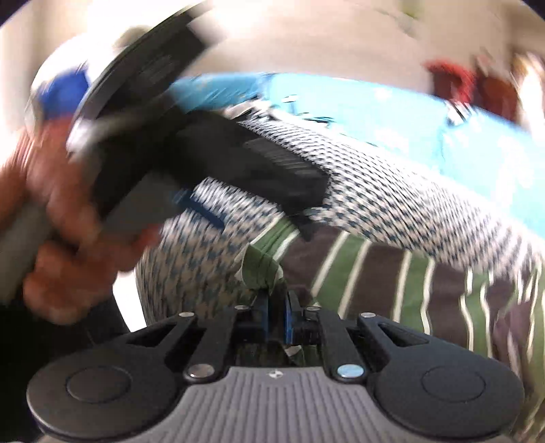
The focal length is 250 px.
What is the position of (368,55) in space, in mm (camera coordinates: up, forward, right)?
(1168, 1249, 604)

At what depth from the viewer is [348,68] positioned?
127.6 centimetres

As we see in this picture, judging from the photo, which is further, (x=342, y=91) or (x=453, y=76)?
(x=453, y=76)

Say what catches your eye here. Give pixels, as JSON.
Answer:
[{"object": "garment", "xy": [392, 273]}]

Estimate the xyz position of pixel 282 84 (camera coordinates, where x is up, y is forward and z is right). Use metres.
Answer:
(0.533, 0.777, 0.027)

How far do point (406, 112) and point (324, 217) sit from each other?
386 millimetres

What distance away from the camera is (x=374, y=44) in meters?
1.21

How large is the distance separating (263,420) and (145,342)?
4.8 cm

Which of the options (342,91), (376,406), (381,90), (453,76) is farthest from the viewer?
(453,76)

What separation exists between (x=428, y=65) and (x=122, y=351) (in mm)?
2050

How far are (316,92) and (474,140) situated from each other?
478 mm

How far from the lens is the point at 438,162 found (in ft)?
1.37

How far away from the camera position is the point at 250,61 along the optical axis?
1148mm

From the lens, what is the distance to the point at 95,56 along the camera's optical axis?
0.78 meters

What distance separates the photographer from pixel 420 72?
4.466 feet

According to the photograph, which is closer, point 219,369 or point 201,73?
point 219,369

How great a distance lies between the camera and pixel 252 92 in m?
0.84

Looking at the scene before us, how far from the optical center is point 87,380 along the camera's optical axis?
0.140ft
